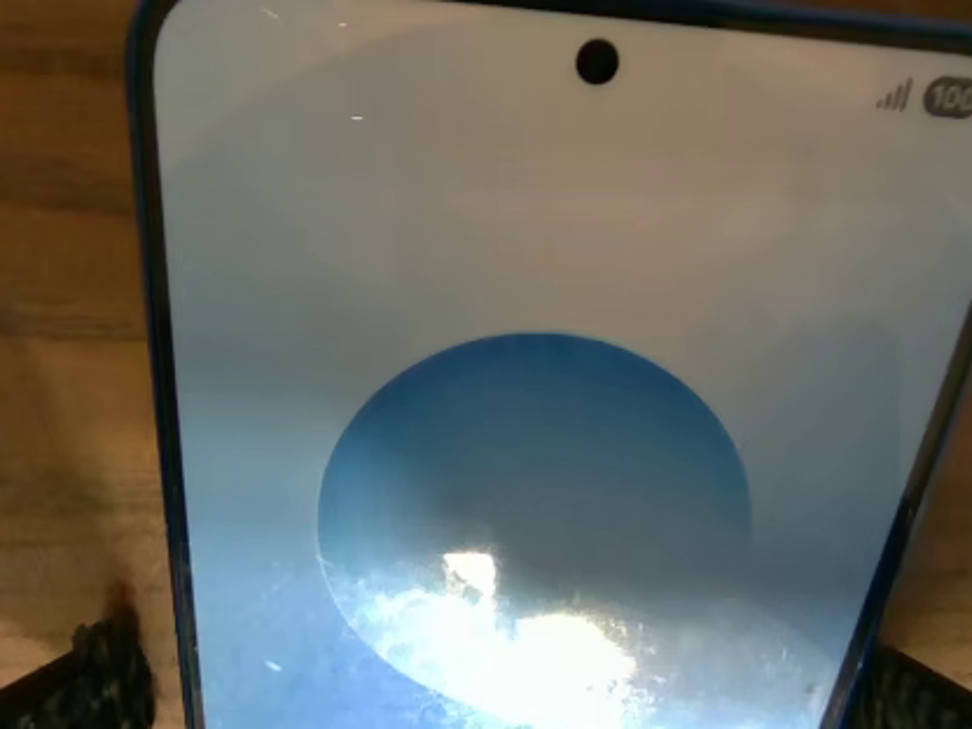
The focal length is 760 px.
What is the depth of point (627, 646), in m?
0.085
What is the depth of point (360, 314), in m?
0.071
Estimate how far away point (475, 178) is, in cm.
6.6
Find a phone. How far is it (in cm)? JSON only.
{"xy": [580, 244], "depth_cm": 6.8}
